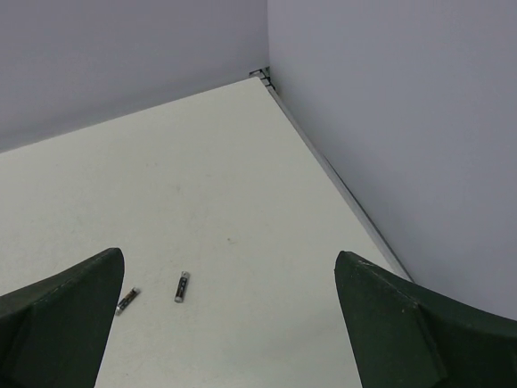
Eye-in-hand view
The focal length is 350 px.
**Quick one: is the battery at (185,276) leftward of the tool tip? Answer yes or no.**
Yes

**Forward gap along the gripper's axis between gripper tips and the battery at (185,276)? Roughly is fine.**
16 cm

